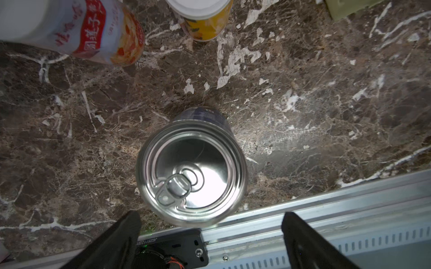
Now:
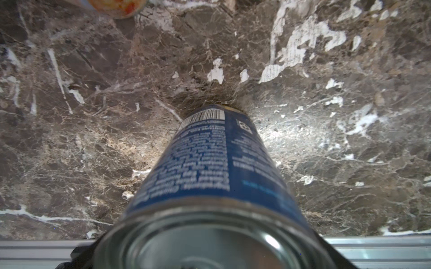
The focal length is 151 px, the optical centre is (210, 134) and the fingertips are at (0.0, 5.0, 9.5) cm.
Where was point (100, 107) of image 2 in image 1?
[115, 124]
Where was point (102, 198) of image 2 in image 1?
[119, 198]
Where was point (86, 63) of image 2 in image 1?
[106, 96]
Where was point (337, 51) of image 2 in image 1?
[258, 62]
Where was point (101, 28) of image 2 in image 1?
[115, 73]
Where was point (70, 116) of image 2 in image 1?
[95, 133]
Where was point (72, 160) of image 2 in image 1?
[96, 168]
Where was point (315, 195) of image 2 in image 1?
[278, 162]
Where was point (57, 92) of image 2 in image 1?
[86, 118]
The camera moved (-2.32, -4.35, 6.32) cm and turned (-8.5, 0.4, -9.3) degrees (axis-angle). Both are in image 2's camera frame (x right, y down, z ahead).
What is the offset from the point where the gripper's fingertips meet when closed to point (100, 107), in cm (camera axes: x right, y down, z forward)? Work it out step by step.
In image 1: (115, 124)
Lens distortion: small
With the camera's turn undone = (115, 124) rotated by (8.5, -0.4, 9.3) degrees = (116, 85)
Shift in y = 85 - 107 = -22 px
Pixels from centre = 85 - 134 = -49 px
Depth = (focal length · move down - pixels from centre · move ahead) / shift = (151 · (-4.35) - (-49) · 6.32) / (-22) = (-656.85 - (-309.68)) / (-22) = -347.17 / (-22) = 15.8 cm
Right of the camera ≈ -11.6 cm
Down from the camera ≈ -2.6 cm
Offset = (right, down, depth) - fingertips = (-11.6, -2.6, 15.8) - (0.0, 5.0, 9.5) = (-11.6, -7.6, 6.3) cm
Would closing now pinch that exact spot? no
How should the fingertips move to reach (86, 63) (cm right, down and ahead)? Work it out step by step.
In image 1: (106, 96)
Lens distortion: small
With the camera's turn undone = (106, 96) rotated by (8.5, -0.4, 9.3) degrees = (108, 53)
Shift in x = 108 - 86 = 22 px
Pixels from centre = 108 - 210 = -102 px
Depth = (focal length · move right - pixels from centre · move ahead) / shift = (151 · (-2.32) - (-102) · 6.32) / 22 = (-350.32 - (-644.64)) / 22 = 294.32 / 22 = 13.4 cm
Right of the camera ≈ -11.0 cm
Down from the camera ≈ -5.9 cm
Offset = (right, down, depth) - fingertips = (-11.0, -5.9, 13.4) - (0.0, 5.0, 9.5) = (-11.0, -10.9, 3.9) cm
Would closing now pinch that exact spot? no
